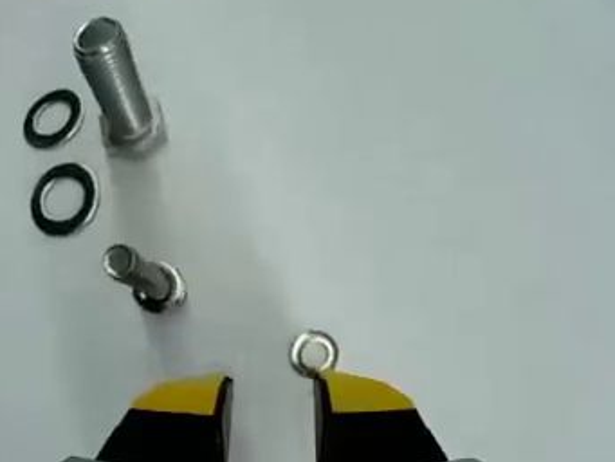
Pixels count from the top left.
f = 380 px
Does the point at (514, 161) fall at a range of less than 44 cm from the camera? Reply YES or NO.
YES.
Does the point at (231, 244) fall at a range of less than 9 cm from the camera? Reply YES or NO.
NO.
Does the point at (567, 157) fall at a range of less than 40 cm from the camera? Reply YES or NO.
YES.
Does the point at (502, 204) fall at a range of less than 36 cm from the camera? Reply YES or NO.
YES.
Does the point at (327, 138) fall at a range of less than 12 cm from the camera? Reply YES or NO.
NO.
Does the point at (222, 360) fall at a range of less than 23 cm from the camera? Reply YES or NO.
YES.
